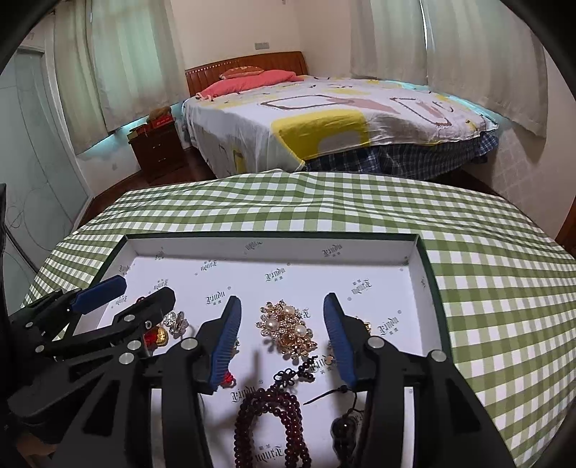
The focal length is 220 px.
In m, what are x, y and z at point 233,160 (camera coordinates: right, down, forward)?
(-0.140, -0.256, 0.608)

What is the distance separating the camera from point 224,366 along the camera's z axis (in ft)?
0.248

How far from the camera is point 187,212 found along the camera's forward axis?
0.296 m

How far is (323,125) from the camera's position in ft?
1.216

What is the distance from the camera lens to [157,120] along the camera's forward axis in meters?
1.512

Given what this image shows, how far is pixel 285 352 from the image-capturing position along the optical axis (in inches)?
5.73

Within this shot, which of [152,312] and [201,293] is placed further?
[201,293]

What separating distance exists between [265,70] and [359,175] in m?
2.379

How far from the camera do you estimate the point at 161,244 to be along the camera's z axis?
0.747 feet

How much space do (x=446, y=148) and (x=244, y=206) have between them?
769 millimetres

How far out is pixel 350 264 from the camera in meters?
0.194

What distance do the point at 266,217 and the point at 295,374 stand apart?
0.169 metres

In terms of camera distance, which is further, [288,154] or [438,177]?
[438,177]

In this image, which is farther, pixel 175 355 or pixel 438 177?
pixel 438 177

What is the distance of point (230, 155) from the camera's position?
2.035 feet

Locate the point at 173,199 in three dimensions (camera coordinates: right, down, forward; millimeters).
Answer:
(-179, -79, 332)

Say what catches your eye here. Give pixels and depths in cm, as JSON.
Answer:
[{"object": "shallow white-lined box", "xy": [410, 259], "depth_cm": 17.4}]

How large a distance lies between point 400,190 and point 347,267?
0.670 feet
